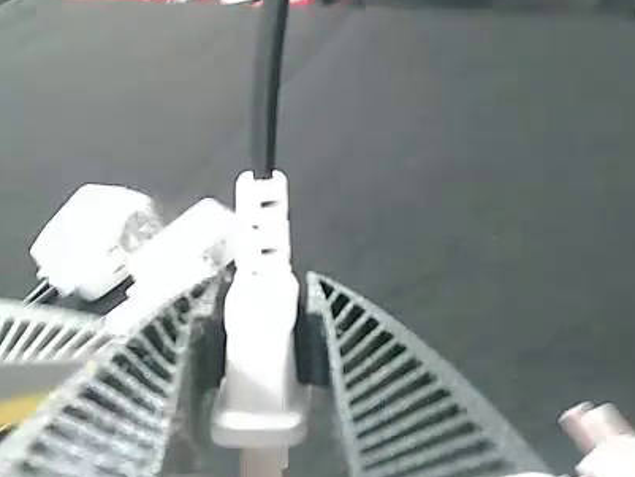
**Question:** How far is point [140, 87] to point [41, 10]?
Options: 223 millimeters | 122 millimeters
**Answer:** 223 millimeters

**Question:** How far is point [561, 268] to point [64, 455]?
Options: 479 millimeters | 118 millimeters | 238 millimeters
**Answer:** 238 millimeters

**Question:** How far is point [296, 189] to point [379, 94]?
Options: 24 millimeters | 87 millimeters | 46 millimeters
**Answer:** 87 millimeters

